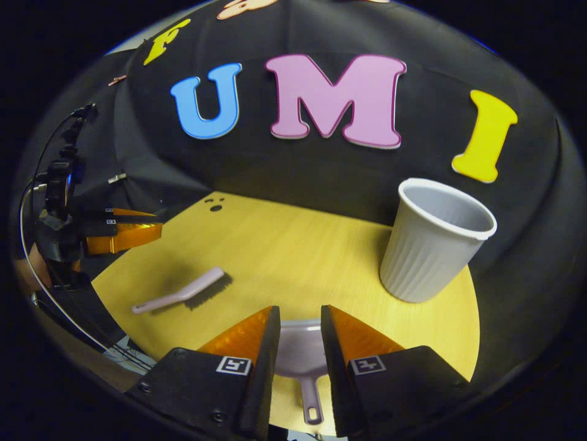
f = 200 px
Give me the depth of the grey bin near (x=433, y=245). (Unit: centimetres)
about 24.2 centimetres
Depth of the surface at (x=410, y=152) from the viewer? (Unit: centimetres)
about 41.3 centimetres
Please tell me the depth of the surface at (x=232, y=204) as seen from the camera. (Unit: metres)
about 0.738 metres
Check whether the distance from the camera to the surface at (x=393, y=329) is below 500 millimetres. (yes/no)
yes
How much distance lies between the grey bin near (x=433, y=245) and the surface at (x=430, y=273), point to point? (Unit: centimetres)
about 7.2 centimetres
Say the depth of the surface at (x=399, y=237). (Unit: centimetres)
about 31.4 centimetres
